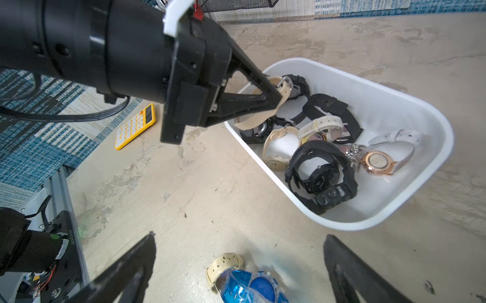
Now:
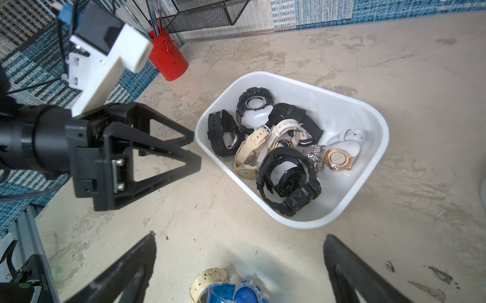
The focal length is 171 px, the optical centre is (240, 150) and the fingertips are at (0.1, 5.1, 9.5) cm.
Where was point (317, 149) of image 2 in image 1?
[355, 148]
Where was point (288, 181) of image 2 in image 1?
[320, 178]
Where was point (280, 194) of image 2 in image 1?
[308, 189]
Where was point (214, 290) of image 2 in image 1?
[233, 275]
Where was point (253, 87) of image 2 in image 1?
[289, 75]
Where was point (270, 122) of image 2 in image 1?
[304, 113]
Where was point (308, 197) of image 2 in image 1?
[344, 198]
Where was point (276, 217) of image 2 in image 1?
[306, 211]
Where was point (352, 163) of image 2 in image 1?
[395, 168]
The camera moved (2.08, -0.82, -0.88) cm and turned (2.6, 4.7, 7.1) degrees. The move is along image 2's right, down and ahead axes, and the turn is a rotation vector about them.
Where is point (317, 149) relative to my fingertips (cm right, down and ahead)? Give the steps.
Same point in image 1: (355, 148)
Lens distortion: small
With the camera's turn undone = (355, 148) rotated by (-2.6, -4.7, -7.1) degrees = (335, 143)
Disparity in x = 335 - 317 = 18 px
Pixels from centre = 335 - 240 = 95 px
Depth = (focal length * move right - pixels from centre * move ahead) / disparity = (171 * 2.08 - 95 * (-0.88)) / 18 = (355.68 - (-83.6)) / 18 = 439.28 / 18 = 24.4 cm
Right of the camera = (x - centre x) * depth / focal length = (317 - 240) * 24.4 / 171 = 11.0 cm
Down from the camera = (y - centre y) * depth / focal length = (149 - 150) * 24.4 / 171 = -0.1 cm
Offset = (right, down, depth) - fingertips = (11.0, -0.1, 24.4) - (0.1, 5.1, 9.5) = (10.9, -5.2, 14.9) cm
Would closing now pinch that exact spot? no
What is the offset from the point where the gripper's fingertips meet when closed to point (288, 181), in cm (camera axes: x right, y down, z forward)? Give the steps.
Same point in image 1: (320, 178)
Lens distortion: small
With the camera's turn undone = (320, 178) rotated by (-2.6, -4.7, -7.1) degrees = (307, 176)
Disparity in x = 307 - 288 = 19 px
Pixels from centre = 307 - 240 = 67 px
Depth = (focal length * move right - pixels from centre * move ahead) / disparity = (171 * 2.08 - 67 * (-0.88)) / 19 = (355.68 - (-58.96)) / 19 = 414.64 / 19 = 21.8 cm
Right of the camera: about 6.2 cm
Down from the camera: about 3.8 cm
Offset = (right, down, depth) - fingertips = (6.2, 3.8, 21.8) - (0.1, 5.1, 9.5) = (6.1, -1.3, 12.3) cm
Would closing now pinch that exact spot? no
